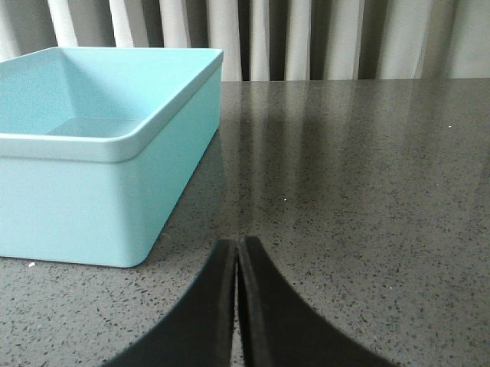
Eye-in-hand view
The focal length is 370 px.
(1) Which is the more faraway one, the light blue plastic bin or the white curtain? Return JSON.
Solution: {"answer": "white curtain"}
